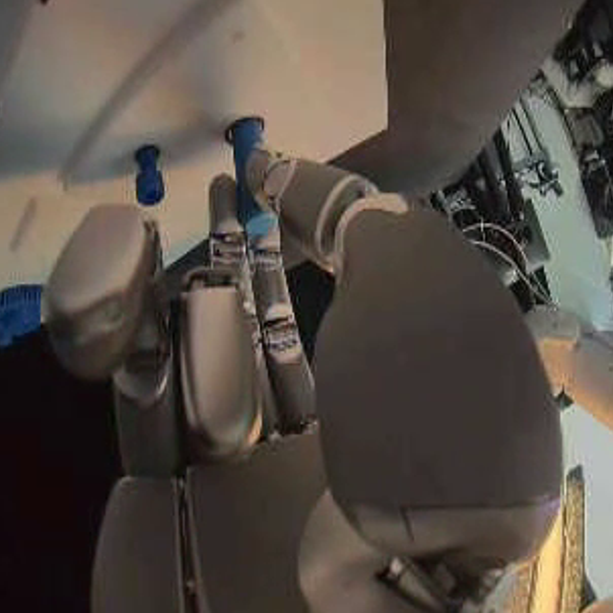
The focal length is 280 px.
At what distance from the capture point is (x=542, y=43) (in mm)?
128

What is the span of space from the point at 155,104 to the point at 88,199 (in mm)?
65

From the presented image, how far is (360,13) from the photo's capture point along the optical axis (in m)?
0.089

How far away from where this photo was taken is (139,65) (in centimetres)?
7.1

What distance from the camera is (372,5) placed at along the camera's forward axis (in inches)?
3.40

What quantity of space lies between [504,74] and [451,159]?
20.6 cm

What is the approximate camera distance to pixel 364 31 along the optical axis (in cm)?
10.0

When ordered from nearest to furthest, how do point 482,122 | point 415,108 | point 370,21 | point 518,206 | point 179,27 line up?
point 179,27
point 370,21
point 415,108
point 482,122
point 518,206

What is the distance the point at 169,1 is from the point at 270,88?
0.208ft

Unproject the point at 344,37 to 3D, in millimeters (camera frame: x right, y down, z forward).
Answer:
(16, -99, 100)

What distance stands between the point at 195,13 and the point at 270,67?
4.4 centimetres

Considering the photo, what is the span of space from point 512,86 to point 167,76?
30.2 cm

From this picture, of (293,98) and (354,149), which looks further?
(354,149)

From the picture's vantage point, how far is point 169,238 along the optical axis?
0.708 ft

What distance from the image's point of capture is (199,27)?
0.070m

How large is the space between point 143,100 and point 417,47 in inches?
5.68

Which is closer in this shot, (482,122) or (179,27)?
(179,27)

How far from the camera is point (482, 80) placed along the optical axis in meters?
0.170

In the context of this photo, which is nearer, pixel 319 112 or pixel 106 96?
pixel 106 96

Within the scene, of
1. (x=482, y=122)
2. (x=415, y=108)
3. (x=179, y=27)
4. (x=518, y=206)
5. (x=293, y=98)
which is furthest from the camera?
(x=518, y=206)

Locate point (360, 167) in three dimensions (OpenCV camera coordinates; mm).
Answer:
(55, -114, 260)

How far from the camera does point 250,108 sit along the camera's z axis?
120 mm

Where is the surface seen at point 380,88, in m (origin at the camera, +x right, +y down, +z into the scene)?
(0.046, -0.111, 0.147)
